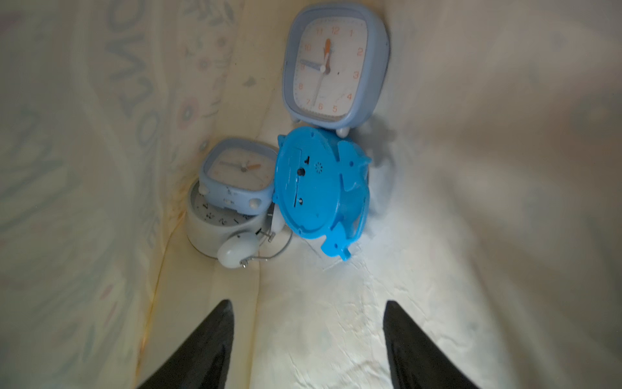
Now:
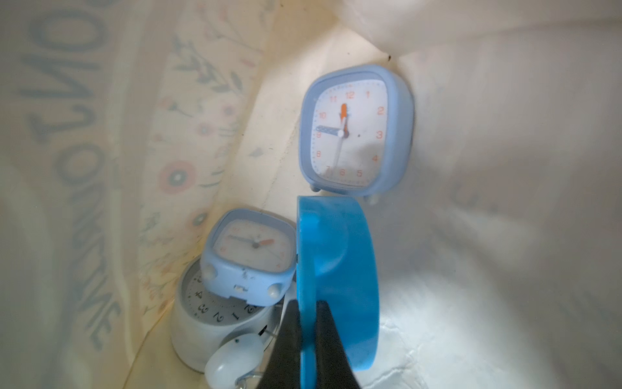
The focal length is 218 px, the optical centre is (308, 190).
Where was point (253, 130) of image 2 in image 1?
[244, 62]
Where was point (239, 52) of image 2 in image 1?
out of view
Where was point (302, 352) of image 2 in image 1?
moved
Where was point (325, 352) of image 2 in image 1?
on the gripper
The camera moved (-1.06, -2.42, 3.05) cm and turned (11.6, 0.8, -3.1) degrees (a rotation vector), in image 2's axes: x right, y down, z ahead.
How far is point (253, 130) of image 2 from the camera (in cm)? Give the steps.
Same point in image 1: (244, 62)
Lens distortion: small, but non-square pixels can throw off triangulation
Depth ≈ 22.3 cm
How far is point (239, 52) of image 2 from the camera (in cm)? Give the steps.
Same point in image 1: out of view, so can't triangulate
Depth ≈ 17.1 cm
